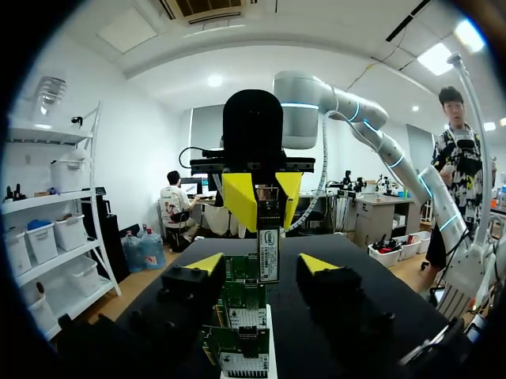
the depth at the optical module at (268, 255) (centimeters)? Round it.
10 centimeters.
